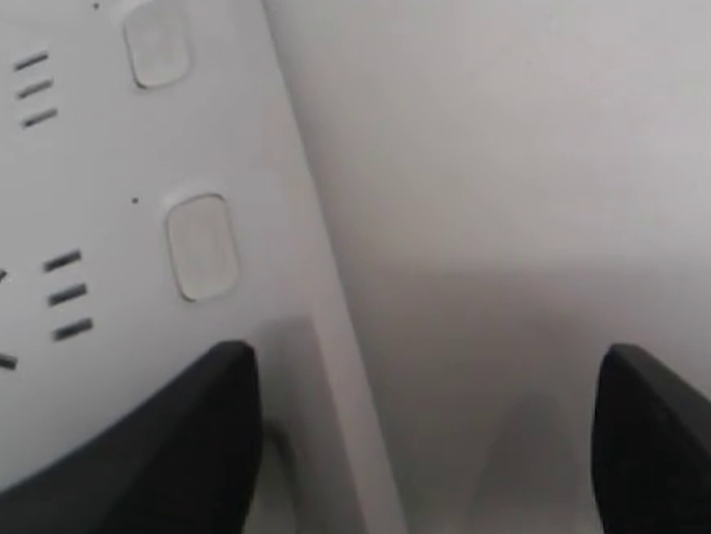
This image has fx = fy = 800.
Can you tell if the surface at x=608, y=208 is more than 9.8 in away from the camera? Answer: No.
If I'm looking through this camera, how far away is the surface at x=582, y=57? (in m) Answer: 0.152 m from the camera.
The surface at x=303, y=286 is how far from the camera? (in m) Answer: 0.129 m or so.
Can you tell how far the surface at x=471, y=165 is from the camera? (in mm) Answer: The camera is 153 mm from the surface at x=471, y=165.
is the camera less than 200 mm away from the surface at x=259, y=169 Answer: Yes.
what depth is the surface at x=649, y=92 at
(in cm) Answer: Looks like 14.7 cm.
